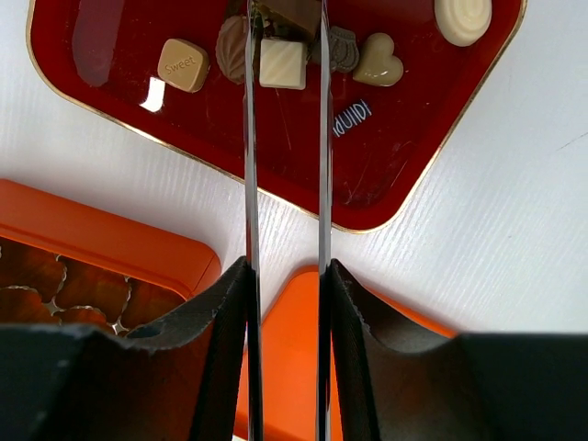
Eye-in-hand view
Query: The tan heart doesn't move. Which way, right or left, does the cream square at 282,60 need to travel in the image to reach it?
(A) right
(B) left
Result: (A)
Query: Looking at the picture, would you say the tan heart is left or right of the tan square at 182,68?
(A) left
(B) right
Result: (B)
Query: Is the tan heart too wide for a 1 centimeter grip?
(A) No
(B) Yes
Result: (B)
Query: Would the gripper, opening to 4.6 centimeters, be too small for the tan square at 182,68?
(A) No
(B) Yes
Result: (A)
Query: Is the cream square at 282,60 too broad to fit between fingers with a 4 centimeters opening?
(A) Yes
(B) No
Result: (B)
